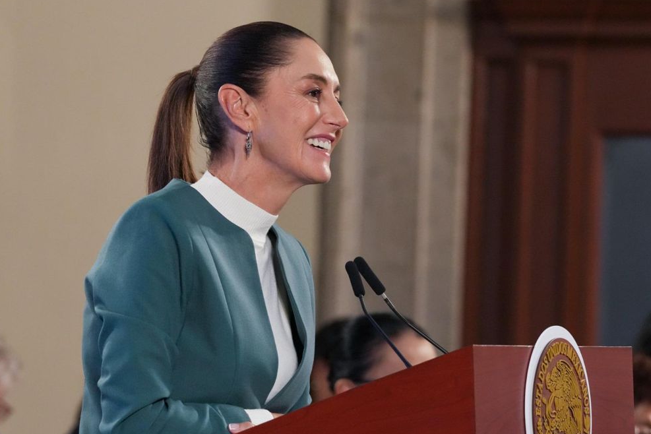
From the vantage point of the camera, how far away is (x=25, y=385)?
517 inches

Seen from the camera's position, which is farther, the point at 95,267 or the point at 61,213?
the point at 61,213

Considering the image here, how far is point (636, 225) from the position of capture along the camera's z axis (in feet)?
44.4

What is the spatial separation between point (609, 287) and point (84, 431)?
30.5ft

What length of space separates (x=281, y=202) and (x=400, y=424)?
0.88 meters

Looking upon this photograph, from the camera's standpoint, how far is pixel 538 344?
3.81 meters

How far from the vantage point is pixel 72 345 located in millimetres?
13146

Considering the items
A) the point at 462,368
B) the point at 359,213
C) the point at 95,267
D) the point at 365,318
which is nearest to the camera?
the point at 462,368

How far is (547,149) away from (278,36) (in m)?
8.95

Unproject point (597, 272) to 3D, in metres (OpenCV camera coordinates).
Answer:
(1.17, 0.24, 13.29)

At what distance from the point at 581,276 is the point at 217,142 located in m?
8.81

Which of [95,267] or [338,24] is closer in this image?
[95,267]

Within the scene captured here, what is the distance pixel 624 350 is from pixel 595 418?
0.61ft

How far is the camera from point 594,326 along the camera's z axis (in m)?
13.2

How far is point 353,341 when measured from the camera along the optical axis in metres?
7.29

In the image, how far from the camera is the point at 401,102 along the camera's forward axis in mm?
12905

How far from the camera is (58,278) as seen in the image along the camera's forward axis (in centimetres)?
1314

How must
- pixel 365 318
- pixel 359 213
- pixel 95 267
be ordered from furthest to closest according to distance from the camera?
pixel 359 213, pixel 365 318, pixel 95 267

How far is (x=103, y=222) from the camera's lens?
43.0 feet

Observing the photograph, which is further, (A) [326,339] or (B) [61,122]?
(B) [61,122]

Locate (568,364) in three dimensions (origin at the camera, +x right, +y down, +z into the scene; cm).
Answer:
(31, 19, 395)

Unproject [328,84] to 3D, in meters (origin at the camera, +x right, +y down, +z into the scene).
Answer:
(0.00, -0.19, 4.40)

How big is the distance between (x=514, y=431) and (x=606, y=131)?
9753 millimetres
